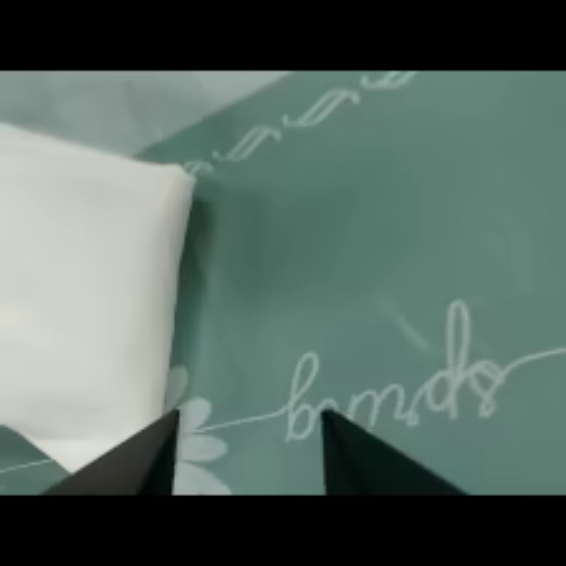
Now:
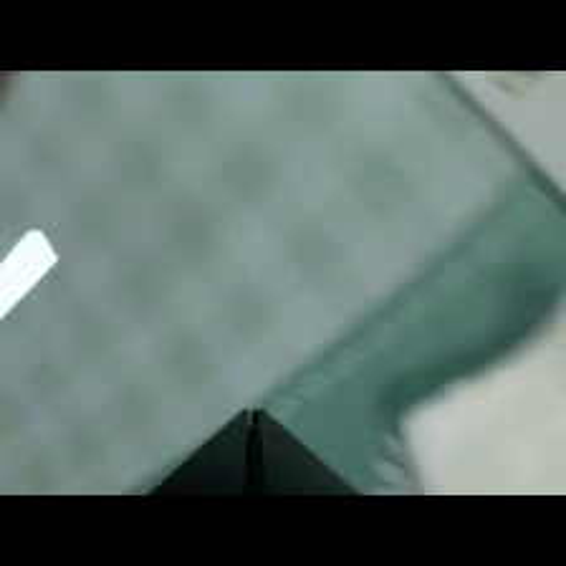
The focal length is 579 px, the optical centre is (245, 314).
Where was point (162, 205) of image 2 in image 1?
out of view
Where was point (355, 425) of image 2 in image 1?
out of view
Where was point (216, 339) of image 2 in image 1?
out of view
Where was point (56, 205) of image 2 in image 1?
out of view
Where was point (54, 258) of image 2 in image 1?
out of view
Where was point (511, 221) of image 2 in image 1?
out of view
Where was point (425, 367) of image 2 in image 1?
out of view
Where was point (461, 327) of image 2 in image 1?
out of view
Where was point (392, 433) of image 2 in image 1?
out of view
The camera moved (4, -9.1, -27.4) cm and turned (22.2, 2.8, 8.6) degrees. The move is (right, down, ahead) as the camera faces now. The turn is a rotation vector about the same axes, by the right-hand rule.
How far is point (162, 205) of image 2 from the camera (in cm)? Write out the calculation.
Same point in image 1: out of view, so can't triangulate
Depth by eye ≈ 53.9 cm
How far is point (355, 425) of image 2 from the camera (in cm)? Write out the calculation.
Same point in image 1: out of view, so can't triangulate
Depth by eye ≈ 46.6 cm
